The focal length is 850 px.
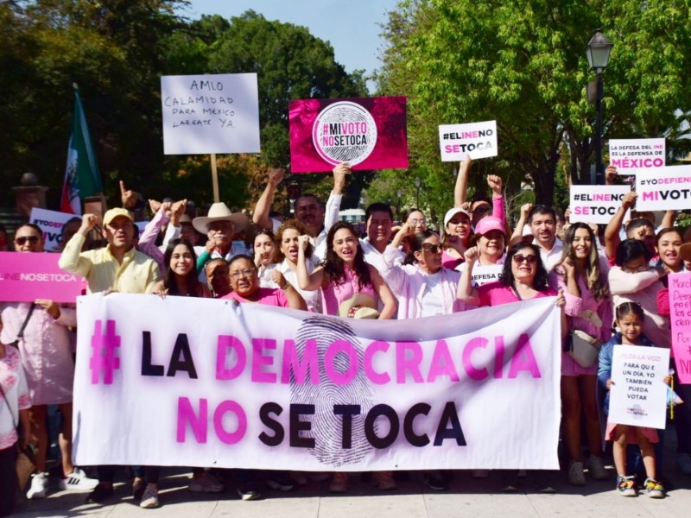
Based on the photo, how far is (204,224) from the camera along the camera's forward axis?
23.6 feet

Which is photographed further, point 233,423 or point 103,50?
point 103,50

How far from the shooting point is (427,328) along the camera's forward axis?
5676mm

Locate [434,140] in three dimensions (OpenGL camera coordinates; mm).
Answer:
(3170, 4211, -30203)

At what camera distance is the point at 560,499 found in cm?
550

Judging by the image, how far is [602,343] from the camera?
590 cm

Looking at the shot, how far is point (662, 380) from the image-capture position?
5426 mm

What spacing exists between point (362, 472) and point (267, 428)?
84 centimetres

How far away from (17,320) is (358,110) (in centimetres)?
349

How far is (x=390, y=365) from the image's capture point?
566 centimetres

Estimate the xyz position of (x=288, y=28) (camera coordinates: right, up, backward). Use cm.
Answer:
(-417, 1678, -6188)

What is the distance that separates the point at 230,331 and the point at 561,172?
46.4 meters

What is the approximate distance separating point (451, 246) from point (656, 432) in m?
2.12

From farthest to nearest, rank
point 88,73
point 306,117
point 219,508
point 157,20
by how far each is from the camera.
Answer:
1. point 157,20
2. point 88,73
3. point 306,117
4. point 219,508

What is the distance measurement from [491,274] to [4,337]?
3.43m

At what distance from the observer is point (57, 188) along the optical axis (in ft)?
75.7

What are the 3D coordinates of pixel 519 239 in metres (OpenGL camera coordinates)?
(1.41, 0.16, -6.91)

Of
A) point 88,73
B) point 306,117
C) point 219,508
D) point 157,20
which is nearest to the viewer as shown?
point 219,508

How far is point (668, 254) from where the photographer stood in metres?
6.20

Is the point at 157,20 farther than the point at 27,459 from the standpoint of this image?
Yes

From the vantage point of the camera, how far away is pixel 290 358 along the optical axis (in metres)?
5.65

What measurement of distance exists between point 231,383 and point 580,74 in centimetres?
1884

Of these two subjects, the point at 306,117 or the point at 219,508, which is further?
the point at 306,117
